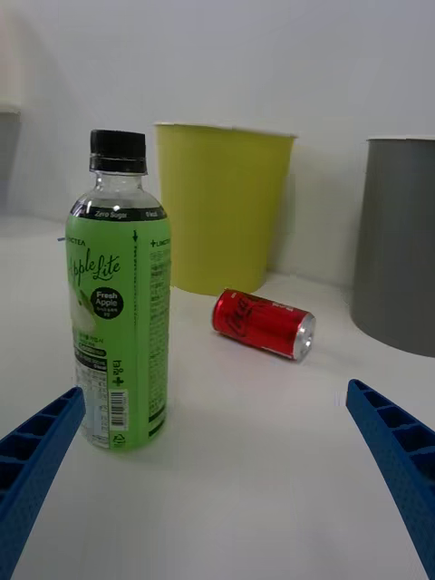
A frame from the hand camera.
Q1. Check whether the camera can see a green-labelled bottle.
A1. Yes.

Q2. Quick check: how far is the spot at x=314, y=88 from the spot at x=132, y=270 (centimetres)?
A2. 48.3

Q3. What depth would a depth sensor at the camera report for the spot at x=397, y=455 (centimetres)?
A3. 10.7

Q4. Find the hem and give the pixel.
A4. No hem in view.

